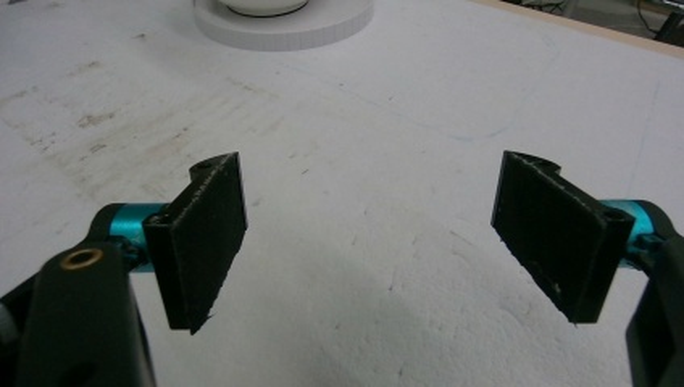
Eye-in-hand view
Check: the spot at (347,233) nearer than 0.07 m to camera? No
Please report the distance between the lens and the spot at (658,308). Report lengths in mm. 64 mm
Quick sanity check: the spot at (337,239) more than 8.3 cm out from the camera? Yes
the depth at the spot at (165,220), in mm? 72 mm
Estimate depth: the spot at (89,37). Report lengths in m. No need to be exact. 0.30 m
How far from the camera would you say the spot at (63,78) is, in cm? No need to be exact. 26 cm
